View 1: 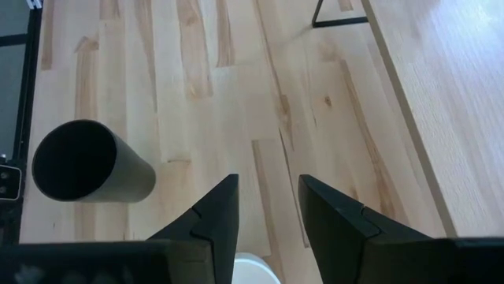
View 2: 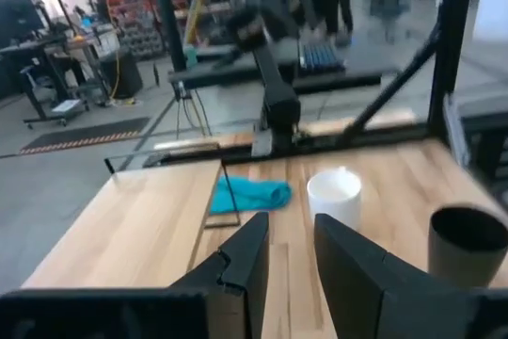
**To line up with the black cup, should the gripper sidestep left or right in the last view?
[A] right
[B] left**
[A]

